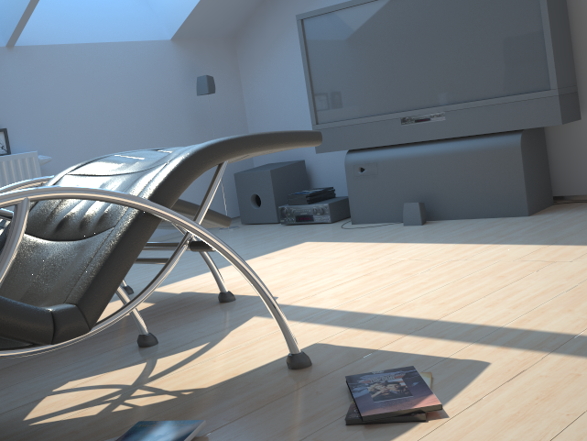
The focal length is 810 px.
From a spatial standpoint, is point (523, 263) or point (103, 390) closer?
point (103, 390)

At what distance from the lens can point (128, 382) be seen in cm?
255

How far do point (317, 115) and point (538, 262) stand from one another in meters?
2.41

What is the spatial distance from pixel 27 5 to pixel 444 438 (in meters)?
4.10

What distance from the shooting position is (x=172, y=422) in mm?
2058

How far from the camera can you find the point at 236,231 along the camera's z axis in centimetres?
599

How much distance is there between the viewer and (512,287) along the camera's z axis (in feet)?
10.1

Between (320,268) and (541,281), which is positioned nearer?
(541,281)

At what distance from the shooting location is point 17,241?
1.80 m

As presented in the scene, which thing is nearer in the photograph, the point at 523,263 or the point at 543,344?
the point at 543,344

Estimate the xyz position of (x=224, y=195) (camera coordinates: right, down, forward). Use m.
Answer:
(-0.56, -0.20, 6.54)

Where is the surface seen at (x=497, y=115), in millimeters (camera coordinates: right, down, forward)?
(1177, -610, 4732)

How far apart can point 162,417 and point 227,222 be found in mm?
1583

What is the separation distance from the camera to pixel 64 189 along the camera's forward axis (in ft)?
6.19

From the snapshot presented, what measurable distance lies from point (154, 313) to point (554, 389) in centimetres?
197

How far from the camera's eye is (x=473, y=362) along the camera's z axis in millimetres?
2286

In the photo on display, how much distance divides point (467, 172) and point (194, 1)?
7.99 ft

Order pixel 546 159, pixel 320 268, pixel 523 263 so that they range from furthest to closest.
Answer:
pixel 546 159, pixel 320 268, pixel 523 263

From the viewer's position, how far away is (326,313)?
10.2 ft

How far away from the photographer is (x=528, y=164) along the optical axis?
473 centimetres

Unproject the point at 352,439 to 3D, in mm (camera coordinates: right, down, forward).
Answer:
(131, 494, 1870)

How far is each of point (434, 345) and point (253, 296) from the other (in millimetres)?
1248

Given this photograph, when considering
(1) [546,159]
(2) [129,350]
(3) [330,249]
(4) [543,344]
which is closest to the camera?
(4) [543,344]
